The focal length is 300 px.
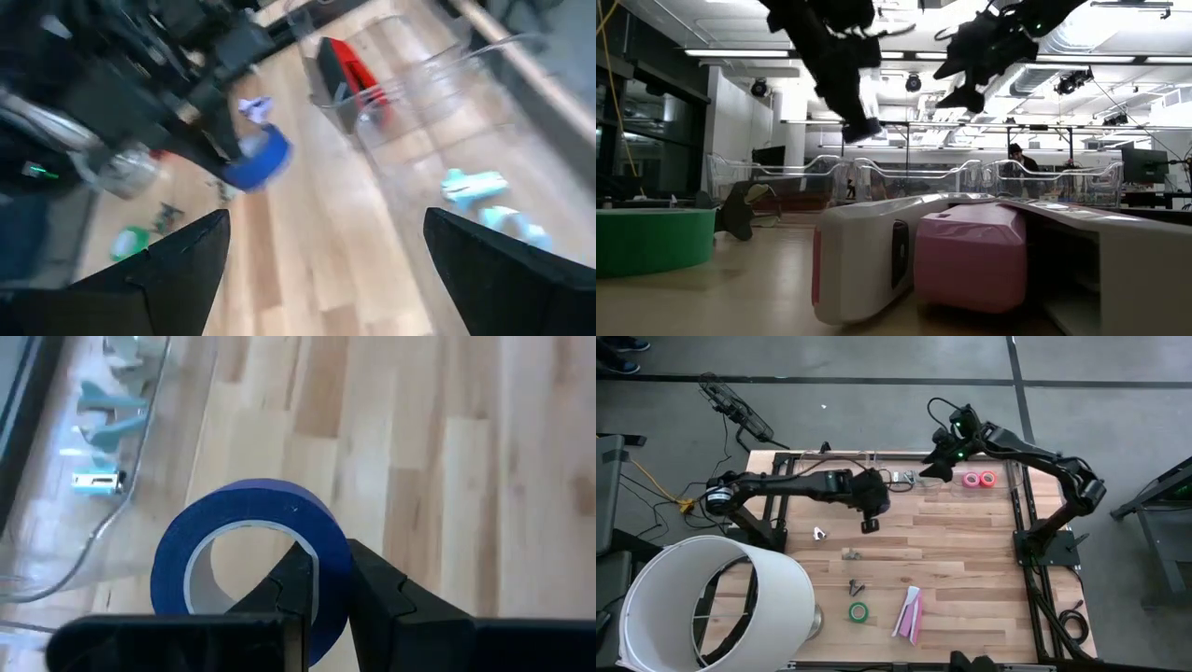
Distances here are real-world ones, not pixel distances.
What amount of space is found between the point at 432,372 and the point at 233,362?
0.18 m

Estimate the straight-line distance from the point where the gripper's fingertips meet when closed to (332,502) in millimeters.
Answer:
136

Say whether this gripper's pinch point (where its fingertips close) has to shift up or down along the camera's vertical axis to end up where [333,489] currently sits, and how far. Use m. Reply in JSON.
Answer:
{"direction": "up", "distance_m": 0.033}

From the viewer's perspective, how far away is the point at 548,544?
22.6cm

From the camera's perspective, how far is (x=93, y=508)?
0.829 feet

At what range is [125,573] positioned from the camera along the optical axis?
240 mm

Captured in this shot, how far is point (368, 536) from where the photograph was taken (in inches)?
9.27

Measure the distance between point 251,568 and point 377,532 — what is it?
0.10 meters

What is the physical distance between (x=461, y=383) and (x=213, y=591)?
264 millimetres

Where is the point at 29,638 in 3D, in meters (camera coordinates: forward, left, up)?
(0.233, 0.210, -0.103)

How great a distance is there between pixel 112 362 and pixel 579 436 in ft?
1.35

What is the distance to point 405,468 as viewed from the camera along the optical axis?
0.24 m

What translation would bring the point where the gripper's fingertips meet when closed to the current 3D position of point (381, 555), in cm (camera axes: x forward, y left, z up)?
(12.3, -5.2, -1.9)

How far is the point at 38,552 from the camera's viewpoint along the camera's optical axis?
0.25 metres

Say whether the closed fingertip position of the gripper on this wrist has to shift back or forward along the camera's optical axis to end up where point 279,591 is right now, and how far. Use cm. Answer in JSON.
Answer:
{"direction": "back", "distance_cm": 4.2}

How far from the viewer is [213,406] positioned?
0.875ft

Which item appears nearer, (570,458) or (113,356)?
(570,458)

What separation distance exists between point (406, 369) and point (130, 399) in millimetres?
249

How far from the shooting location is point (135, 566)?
0.790 feet

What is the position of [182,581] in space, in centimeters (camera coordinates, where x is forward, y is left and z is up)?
(8.7, 3.4, -2.2)

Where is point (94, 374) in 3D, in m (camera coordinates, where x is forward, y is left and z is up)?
(0.280, 0.193, 0.124)

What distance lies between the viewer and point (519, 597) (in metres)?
0.22

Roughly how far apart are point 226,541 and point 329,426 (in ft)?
0.42
